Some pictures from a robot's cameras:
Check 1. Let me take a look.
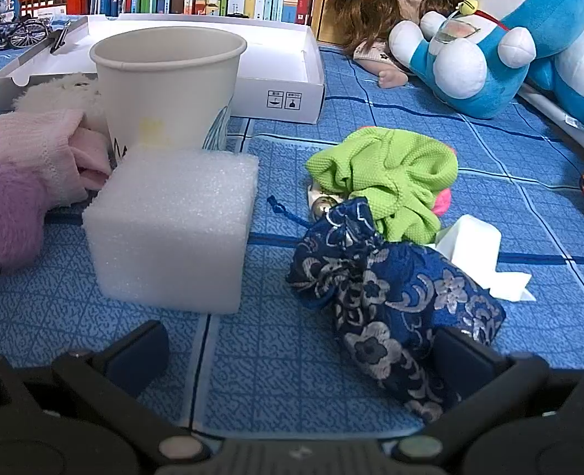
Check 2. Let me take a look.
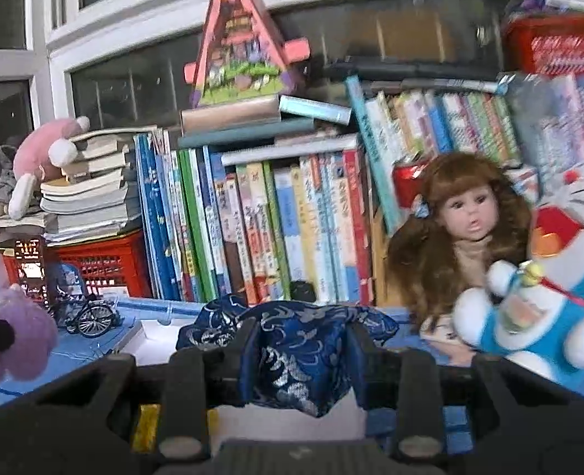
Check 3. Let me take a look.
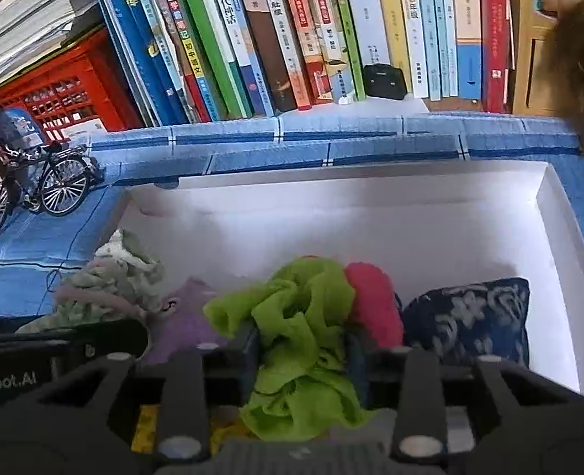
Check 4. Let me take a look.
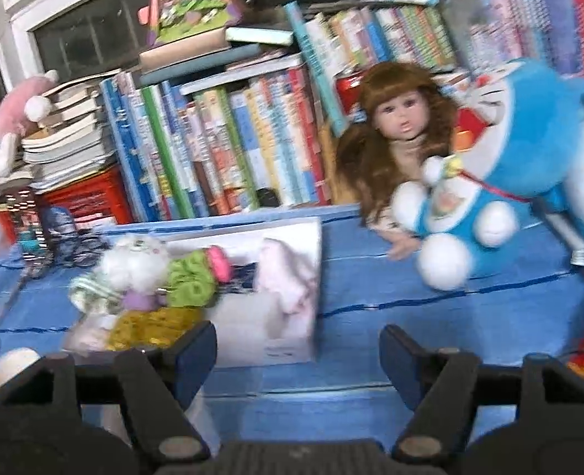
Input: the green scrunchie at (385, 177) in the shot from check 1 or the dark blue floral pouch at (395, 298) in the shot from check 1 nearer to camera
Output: dark blue floral pouch
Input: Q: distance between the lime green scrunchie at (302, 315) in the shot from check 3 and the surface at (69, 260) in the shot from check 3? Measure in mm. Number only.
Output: 269
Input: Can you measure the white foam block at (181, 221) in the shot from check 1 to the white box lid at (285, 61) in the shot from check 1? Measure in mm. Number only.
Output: 355
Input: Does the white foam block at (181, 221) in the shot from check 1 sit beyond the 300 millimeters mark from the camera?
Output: No
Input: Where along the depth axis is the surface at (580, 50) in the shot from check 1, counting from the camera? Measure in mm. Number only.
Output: 335
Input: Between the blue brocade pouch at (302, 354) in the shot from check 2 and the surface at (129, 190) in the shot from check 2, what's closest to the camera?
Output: blue brocade pouch at (302, 354) in the shot from check 2
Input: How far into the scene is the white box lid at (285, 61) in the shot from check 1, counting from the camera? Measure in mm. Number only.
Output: 439
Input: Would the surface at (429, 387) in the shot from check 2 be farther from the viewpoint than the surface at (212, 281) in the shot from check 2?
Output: No
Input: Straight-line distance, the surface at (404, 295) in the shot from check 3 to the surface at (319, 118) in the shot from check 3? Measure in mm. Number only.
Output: 200
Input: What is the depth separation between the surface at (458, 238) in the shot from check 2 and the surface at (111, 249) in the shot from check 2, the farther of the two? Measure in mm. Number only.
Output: 186
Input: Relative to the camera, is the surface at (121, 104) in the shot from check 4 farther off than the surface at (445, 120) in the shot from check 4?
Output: Yes
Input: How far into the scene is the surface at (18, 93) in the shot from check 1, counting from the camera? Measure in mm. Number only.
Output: 284
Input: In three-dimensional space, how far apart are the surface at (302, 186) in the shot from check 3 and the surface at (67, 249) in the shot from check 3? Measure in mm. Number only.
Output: 223
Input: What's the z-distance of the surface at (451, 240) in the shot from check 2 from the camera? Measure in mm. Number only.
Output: 452
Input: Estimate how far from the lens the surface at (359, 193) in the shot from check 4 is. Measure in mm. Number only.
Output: 559
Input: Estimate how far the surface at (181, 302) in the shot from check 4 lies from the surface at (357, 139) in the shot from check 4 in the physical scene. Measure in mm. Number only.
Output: 306
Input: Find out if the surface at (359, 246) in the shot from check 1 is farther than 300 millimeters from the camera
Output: No
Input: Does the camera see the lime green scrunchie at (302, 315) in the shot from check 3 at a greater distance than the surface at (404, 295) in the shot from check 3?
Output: No
